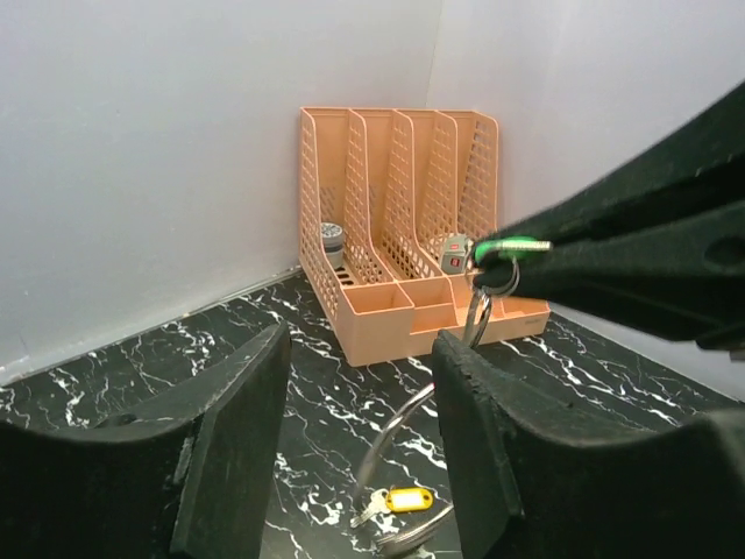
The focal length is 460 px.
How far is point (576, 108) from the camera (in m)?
0.695
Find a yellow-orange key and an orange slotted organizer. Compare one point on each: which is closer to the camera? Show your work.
Yellow-orange key: pixel (412, 500), depth ≈ 45.4 cm
Orange slotted organizer: pixel (402, 177), depth ≈ 78.4 cm
Compare the depths: 45.4 < 78.4
Answer: yellow-orange key
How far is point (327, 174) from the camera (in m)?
0.793
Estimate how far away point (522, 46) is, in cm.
72.9
